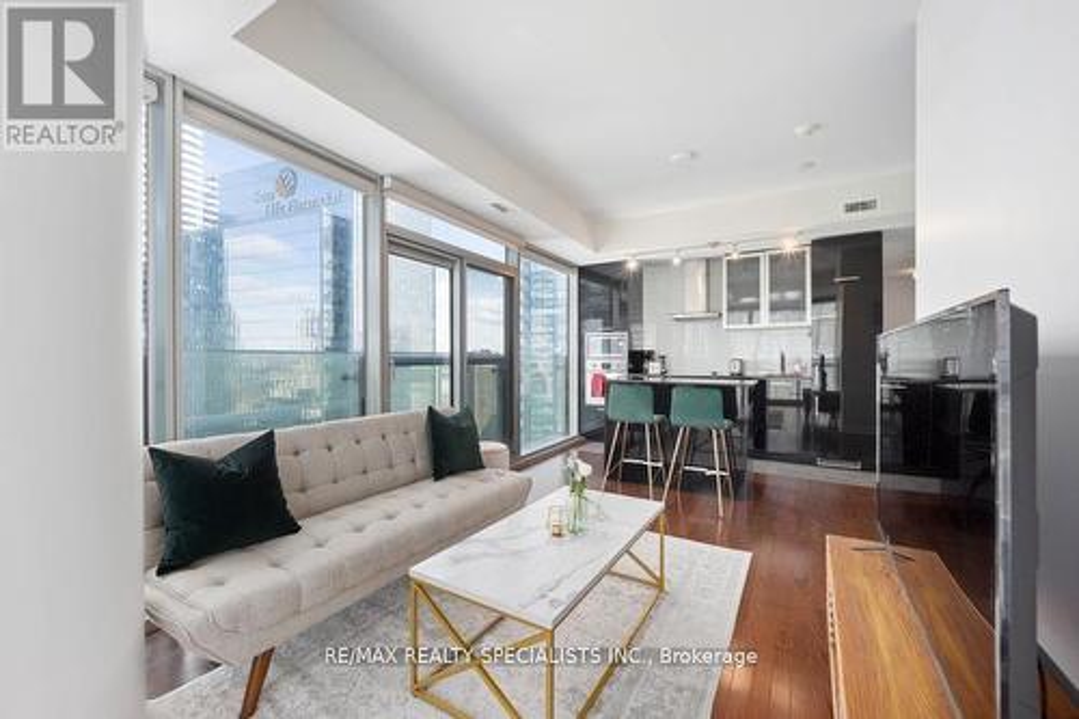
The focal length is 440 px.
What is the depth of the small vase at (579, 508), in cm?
201.4
